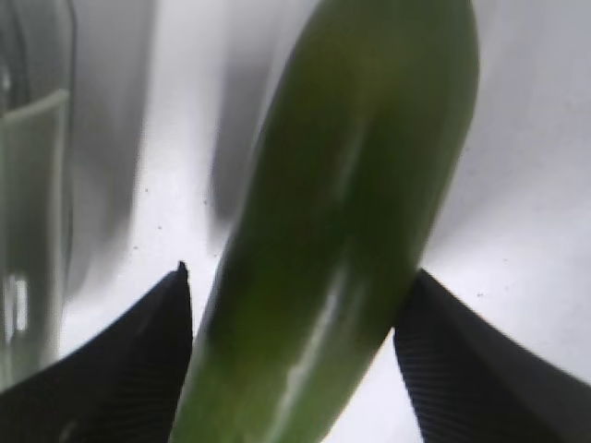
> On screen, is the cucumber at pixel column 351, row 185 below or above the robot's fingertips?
above
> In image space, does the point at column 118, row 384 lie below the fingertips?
yes
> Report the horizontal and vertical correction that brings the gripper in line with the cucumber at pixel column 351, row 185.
right 1.2 centimetres, up 3.8 centimetres
